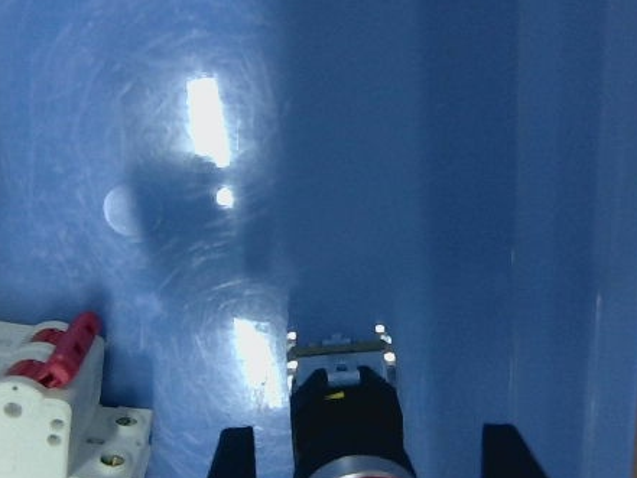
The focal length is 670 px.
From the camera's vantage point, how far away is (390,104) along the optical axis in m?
0.178

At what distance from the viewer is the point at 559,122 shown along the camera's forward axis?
0.173 metres

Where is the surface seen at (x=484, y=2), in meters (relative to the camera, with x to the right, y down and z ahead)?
(0.042, -0.061, 0.170)

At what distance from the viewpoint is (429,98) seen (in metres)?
0.178

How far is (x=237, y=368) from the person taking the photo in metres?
0.203

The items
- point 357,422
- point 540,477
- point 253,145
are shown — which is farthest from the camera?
point 253,145

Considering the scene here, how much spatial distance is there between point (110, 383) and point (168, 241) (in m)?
0.049

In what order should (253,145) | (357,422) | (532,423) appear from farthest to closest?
(532,423)
(253,145)
(357,422)

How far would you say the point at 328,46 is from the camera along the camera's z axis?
0.566 feet

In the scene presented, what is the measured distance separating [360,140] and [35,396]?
105 millimetres

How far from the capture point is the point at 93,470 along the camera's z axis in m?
0.177

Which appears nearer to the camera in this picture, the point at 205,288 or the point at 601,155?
the point at 601,155

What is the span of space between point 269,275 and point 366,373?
0.040m

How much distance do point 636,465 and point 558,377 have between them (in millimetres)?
63

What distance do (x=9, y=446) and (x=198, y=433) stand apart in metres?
0.059

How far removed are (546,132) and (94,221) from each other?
0.125 metres

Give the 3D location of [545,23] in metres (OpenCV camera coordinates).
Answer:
(0.057, -0.054, 0.168)

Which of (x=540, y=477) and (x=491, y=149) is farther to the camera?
(x=491, y=149)

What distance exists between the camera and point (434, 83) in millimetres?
177

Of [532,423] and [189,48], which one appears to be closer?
[189,48]

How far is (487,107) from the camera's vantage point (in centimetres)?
17.9

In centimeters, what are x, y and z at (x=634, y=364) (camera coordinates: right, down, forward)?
(8.4, 3.4, 18.0)

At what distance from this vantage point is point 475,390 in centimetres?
20.9
